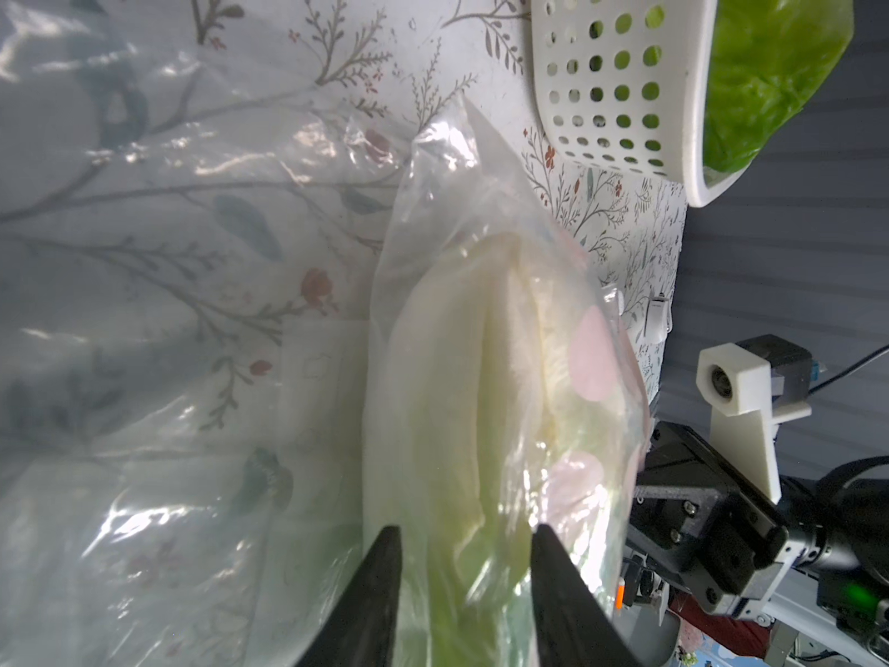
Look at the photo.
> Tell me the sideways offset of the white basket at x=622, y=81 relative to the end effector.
Right: 68 millimetres
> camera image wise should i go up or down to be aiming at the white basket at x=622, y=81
Up
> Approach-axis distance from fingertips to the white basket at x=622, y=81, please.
127 millimetres
